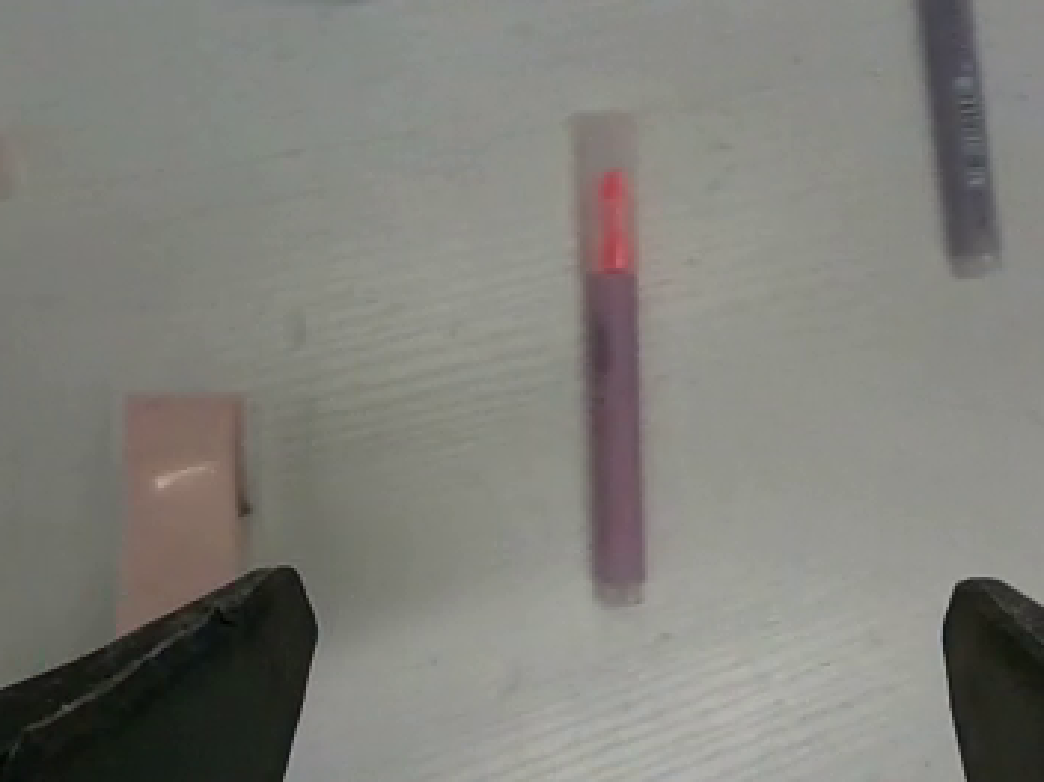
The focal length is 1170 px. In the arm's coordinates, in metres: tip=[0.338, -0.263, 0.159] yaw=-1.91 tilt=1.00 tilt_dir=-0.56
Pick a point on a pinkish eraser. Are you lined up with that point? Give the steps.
Pinkish eraser: pixel (182, 554)
Where the gripper would land if lowered straight down: (461, 580)
Error right in the picture ≈ -0.061 m
Error up in the picture ≈ 0.006 m
Picture right, in the arm's axes = (cos(yaw), sin(yaw)) = (cos(-1.91), sin(-1.91)) = (-0.333, -0.943)
Picture up, in the arm's axes = (-sin(yaw), cos(yaw)) = (0.943, -0.333)
Move = error right * picture right + error up * picture up = -0.061 * (-0.333, -0.943) + 0.006 * (0.943, -0.333) = (0.026, 0.056) m
New position = tip + move = (0.338, -0.263) + (0.026, 0.056) = (0.364, -0.207) m
Distance to move = sqrt(0.026^2 + 0.056^2) = 0.062 m
Lined up (within 0.02 m)? 0.062 >= 0.02, so no
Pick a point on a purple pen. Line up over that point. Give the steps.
Purple pen: pixel (605, 138)
Where the gripper would land if lowered straight down: (461, 580)
Error right in the picture ≈ 0.033 m
Error up in the picture ≈ 0.110 m
Picture right, in the arm's axes = (cos(yaw), sin(yaw)) = (cos(-1.91), sin(-1.91)) = (-0.333, -0.943)
Picture up, in the arm's axes = (-sin(yaw), cos(yaw)) = (0.943, -0.333)
Move = error right * picture right + error up * picture up = 0.033 * (-0.333, -0.943) + 0.110 * (0.943, -0.333) = (0.093, -0.068) m
New position = tip + move = (0.338, -0.263) + (0.093, -0.068) = (0.431, -0.331) m
Distance to move = sqrt(0.093^2 + (-0.068)^2) = 0.115 m
Already lined up (within 0.02 m)? 0.115 >= 0.02, so no
